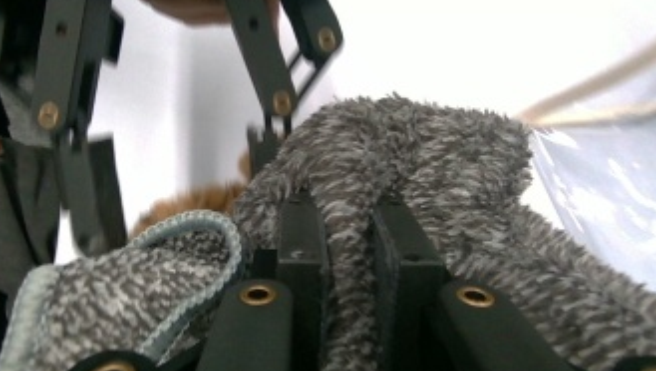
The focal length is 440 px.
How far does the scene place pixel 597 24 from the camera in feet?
1.252

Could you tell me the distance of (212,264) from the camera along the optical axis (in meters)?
0.087

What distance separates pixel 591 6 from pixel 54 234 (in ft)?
1.603

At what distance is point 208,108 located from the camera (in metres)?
0.273

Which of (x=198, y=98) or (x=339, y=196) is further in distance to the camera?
(x=198, y=98)

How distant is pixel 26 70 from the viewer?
0.118 meters

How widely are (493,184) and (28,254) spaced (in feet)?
1.083

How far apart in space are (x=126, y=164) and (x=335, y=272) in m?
0.200

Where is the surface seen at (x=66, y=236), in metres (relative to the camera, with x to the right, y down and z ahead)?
(-0.138, 0.027, 0.218)

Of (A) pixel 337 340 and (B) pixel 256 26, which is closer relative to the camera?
(A) pixel 337 340

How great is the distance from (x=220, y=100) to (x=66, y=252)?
5.05 inches

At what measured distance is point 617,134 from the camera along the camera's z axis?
315mm

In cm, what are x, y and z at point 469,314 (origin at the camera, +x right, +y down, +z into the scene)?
(2.1, 1.9, 6.5)

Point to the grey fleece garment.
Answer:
[433, 154]

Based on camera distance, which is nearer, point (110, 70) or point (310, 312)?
point (310, 312)

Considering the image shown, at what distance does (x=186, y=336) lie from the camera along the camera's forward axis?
0.079 metres

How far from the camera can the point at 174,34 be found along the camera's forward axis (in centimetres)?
30.2

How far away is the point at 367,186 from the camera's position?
0.323 ft
